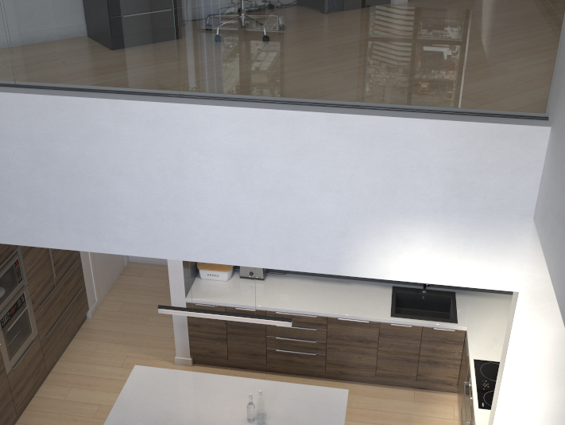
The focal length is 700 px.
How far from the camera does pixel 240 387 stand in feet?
19.1

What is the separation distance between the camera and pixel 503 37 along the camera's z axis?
3.59 m

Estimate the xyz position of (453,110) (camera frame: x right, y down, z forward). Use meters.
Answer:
(0.93, -0.56, 3.82)

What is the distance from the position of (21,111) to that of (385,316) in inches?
153

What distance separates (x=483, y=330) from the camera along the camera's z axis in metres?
6.48

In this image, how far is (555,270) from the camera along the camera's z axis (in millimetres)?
3334

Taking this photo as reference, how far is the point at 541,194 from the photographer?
3.77 metres

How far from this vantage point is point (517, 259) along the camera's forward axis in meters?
4.07

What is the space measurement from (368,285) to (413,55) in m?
3.75

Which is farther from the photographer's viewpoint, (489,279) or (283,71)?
(489,279)

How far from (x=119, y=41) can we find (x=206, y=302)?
11.4 feet

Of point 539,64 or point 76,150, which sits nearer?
point 539,64

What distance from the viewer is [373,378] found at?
23.1 ft

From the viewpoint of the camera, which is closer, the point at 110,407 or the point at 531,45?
the point at 531,45

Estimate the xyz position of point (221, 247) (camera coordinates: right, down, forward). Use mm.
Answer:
(-379, 214, 4380)

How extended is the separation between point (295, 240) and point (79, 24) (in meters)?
1.75

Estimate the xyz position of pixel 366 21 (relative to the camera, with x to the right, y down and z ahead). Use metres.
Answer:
(0.44, -0.99, 3.67)

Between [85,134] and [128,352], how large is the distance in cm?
391

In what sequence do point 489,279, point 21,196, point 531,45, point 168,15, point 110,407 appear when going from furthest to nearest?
point 110,407 → point 21,196 → point 489,279 → point 168,15 → point 531,45

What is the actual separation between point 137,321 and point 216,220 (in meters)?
4.07

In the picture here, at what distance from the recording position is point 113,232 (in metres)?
4.47

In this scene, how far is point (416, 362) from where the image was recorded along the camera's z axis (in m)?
6.82

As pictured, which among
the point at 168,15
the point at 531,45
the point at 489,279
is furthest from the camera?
the point at 489,279
